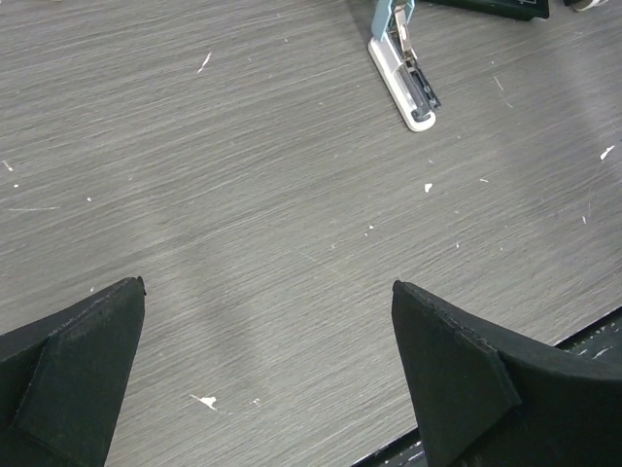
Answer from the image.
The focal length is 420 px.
The spot at (436, 249) is how far from the camera? Answer in cm. No need to be exact. Answer: The range from the camera to the spot at (436, 249) is 41 centimetres.
The spot at (120, 129) and the spot at (537, 76): which of them is farther from the lens? Answer: Of the two, the spot at (120, 129) and the spot at (537, 76), the farther is the spot at (537, 76).
How far is the spot at (581, 149) from where the picture was taken? Answer in cm. No need to be exact. Answer: Judging by eye, the spot at (581, 149) is 49 centimetres from the camera.
